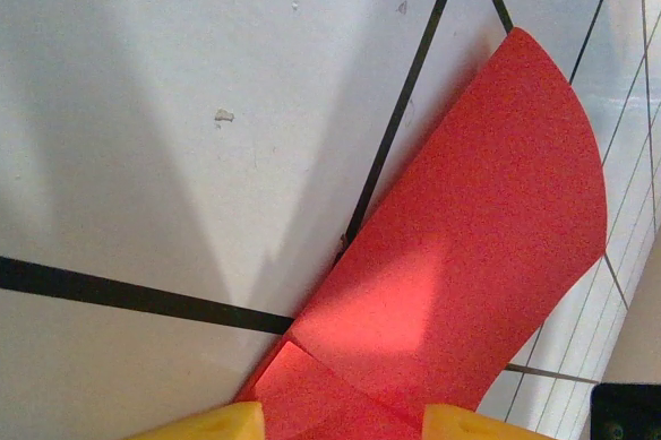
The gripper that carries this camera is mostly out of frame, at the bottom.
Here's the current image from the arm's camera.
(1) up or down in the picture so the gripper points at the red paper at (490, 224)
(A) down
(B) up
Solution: B
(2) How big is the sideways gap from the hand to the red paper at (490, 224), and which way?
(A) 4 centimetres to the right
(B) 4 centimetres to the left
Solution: A
